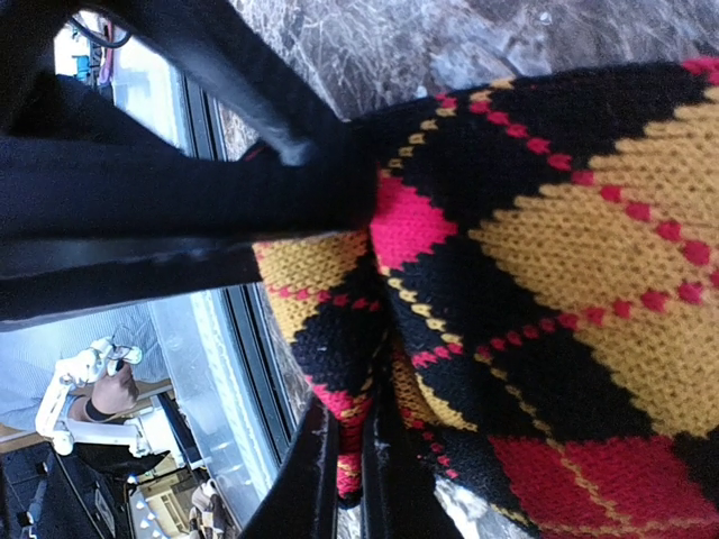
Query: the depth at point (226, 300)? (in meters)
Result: Roughly 0.200m.
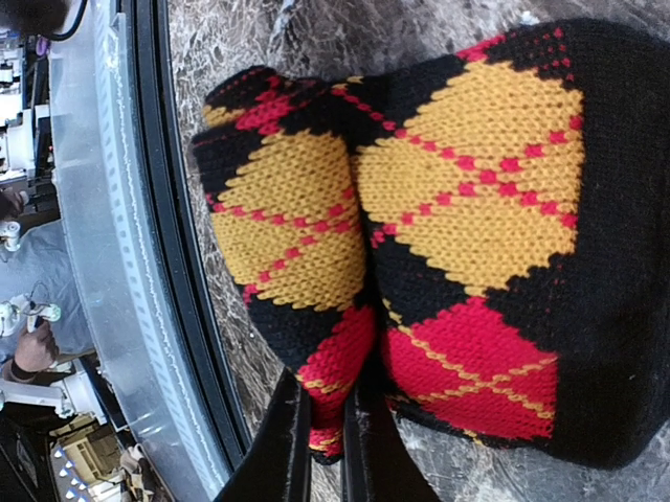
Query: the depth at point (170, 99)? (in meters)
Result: Roughly 0.141m.
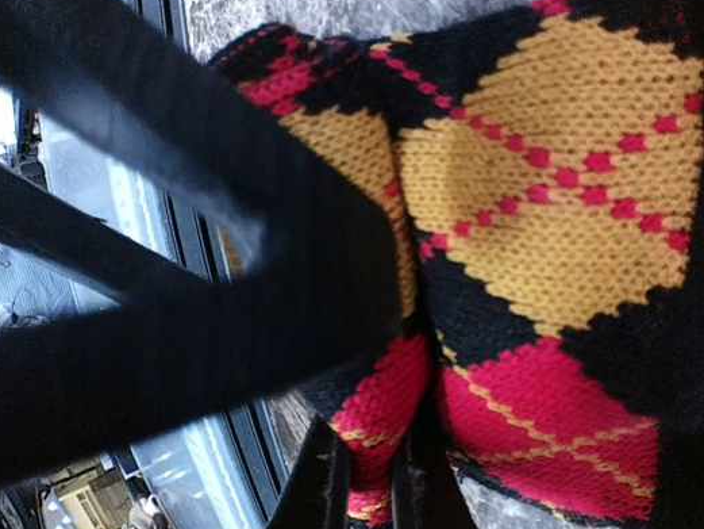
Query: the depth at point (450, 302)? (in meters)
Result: Roughly 0.063m.
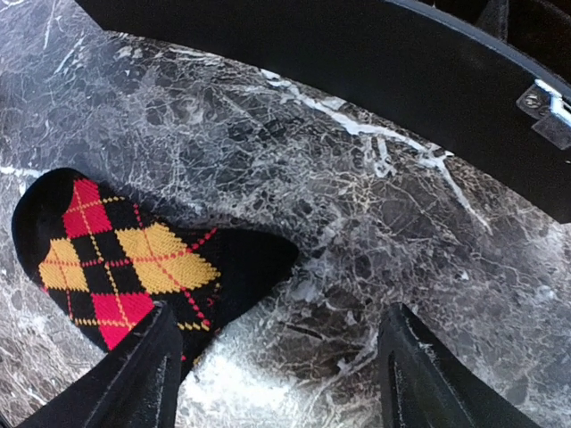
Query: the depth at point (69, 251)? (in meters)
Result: Roughly 0.147m.
